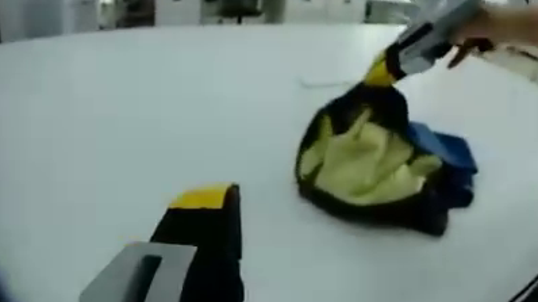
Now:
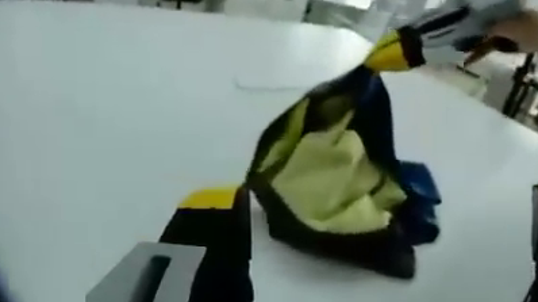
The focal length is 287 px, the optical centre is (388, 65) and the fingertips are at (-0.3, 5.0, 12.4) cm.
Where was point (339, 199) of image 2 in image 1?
[374, 176]
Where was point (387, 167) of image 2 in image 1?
[416, 147]
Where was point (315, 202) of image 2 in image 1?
[351, 183]
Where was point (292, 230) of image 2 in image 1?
[335, 207]
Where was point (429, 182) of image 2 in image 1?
[466, 154]
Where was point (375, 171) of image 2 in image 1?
[407, 146]
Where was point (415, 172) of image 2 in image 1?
[454, 145]
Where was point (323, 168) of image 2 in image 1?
[353, 158]
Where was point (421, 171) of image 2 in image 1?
[459, 144]
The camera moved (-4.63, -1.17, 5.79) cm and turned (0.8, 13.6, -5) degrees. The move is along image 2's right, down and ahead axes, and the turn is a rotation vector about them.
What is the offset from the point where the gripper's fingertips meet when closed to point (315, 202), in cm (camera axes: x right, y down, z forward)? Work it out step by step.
In image 1: (351, 183)
Lens distortion: too large to triangulate
Depth by eye ≈ 23.8 cm
Right of the camera ≈ -6.7 cm
Down from the camera ≈ 12.7 cm
From the fingertips = (right, down, depth) - fingertips = (-6.7, 12.7, 23.8) - (-0.3, 5.0, 12.4) = (-6.4, 7.7, 11.4) cm
Between the fingers? no
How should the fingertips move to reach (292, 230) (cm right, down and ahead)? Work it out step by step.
In image 1: (335, 207)
Lens distortion: too large to triangulate
Depth by eye ≈ 22.0 cm
Right of the camera ≈ -8.7 cm
Down from the camera ≈ 15.1 cm
From the fingertips = (right, down, depth) - fingertips = (-8.7, 15.1, 22.0) - (-0.3, 5.0, 12.4) = (-8.4, 10.1, 9.6) cm
Between the fingers? no
